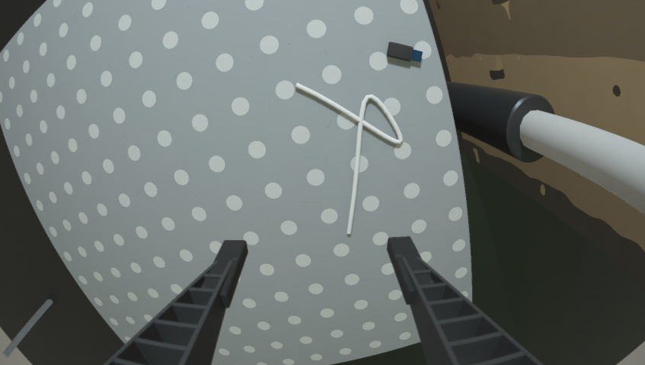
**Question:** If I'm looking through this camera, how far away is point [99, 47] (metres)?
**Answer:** 0.283 m

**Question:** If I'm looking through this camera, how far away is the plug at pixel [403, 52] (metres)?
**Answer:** 0.293 m

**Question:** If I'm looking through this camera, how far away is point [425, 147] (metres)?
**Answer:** 0.339 m

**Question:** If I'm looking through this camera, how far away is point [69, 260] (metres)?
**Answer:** 0.399 m

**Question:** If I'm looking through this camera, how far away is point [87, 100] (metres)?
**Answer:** 0.306 m

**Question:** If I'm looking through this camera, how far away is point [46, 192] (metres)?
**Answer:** 0.352 m

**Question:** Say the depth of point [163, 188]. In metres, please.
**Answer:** 0.352 m

